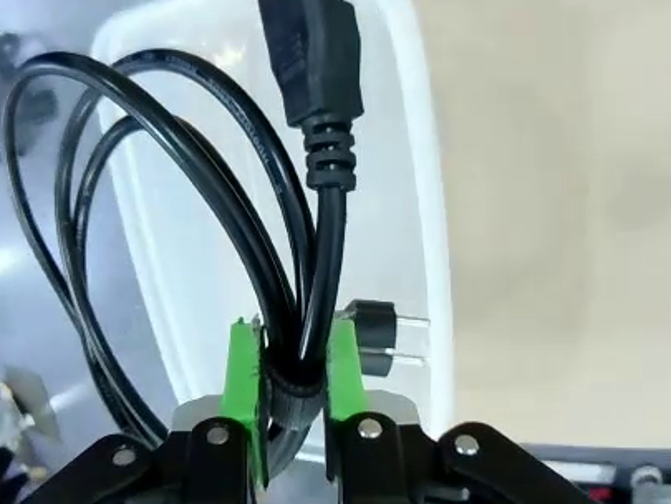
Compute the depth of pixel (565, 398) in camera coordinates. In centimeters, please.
around 46.7 centimeters
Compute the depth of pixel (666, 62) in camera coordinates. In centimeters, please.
around 33.9 centimeters
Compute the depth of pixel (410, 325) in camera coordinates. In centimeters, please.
around 47.0 centimeters
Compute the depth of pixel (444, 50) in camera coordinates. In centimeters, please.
around 39.0 centimeters
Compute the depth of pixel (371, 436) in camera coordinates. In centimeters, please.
around 10.5 centimeters
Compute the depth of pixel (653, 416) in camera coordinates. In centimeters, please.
around 44.5 centimeters
